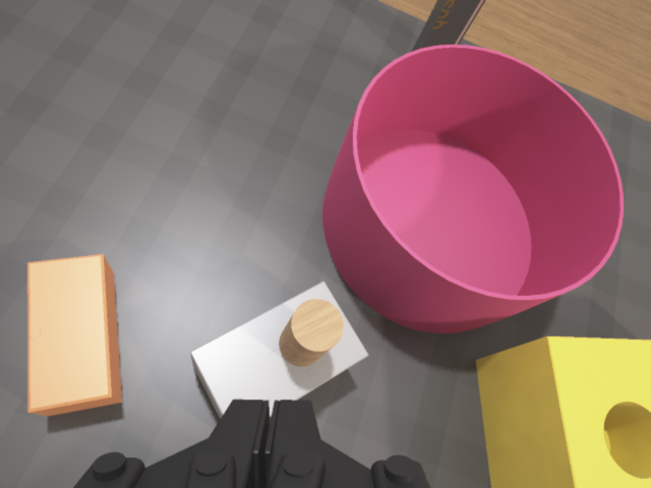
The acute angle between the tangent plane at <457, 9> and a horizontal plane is 90°.
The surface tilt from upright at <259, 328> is 90°.
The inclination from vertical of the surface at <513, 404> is 0°.
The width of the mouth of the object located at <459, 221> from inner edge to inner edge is 120 millimetres.
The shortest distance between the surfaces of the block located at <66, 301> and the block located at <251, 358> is 30 millimetres.
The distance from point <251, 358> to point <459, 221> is 142 millimetres.
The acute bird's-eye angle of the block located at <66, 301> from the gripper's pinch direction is 77°.
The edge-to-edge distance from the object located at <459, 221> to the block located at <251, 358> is 20 millimetres.
